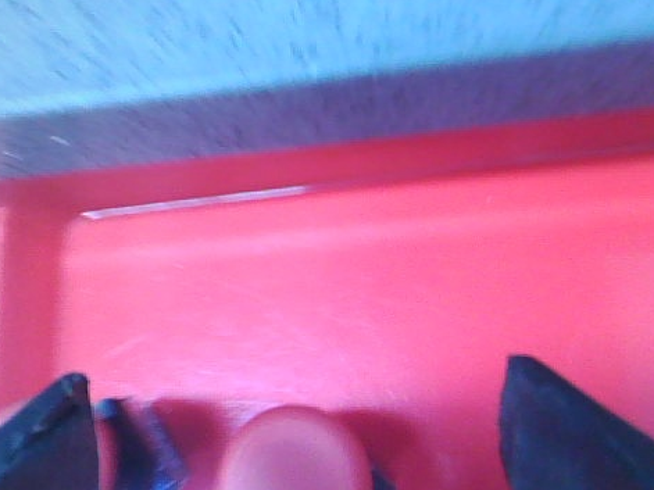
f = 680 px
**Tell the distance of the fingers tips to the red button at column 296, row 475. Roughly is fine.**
0.05 m away.

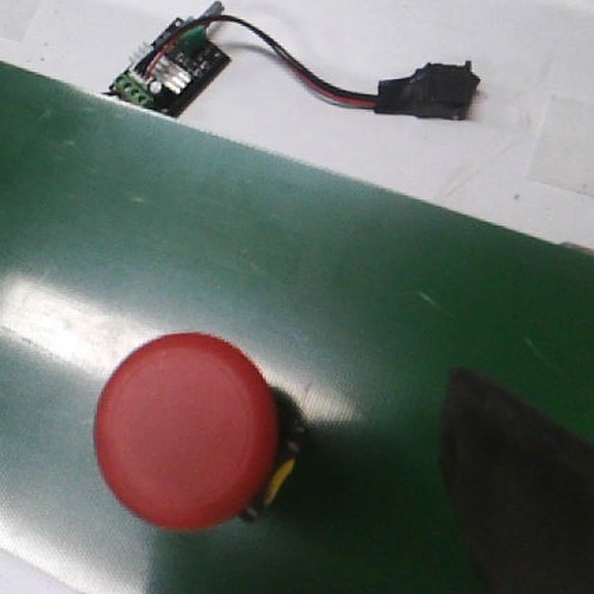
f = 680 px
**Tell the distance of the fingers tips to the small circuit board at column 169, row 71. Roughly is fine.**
0.23 m away.

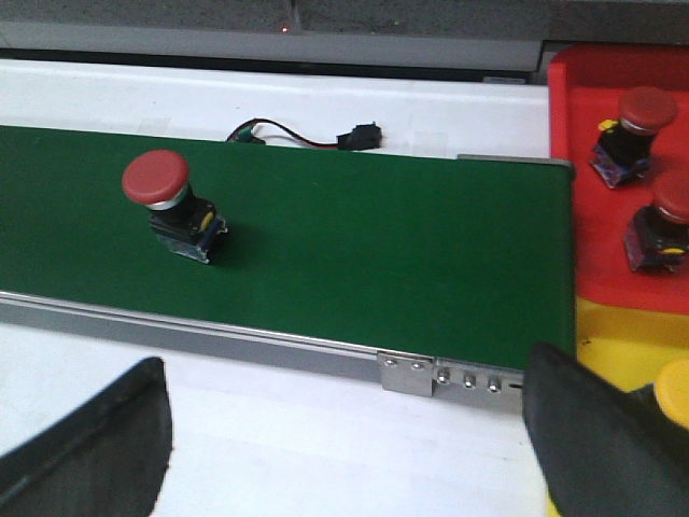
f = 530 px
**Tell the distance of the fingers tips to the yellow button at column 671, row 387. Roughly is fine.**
0.23 m away.

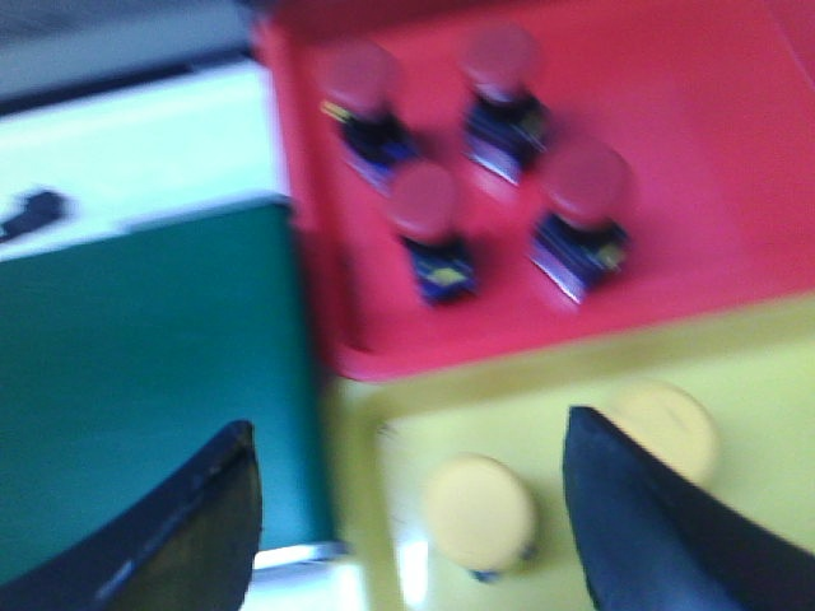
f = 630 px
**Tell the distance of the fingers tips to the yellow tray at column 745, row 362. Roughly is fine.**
0.25 m away.

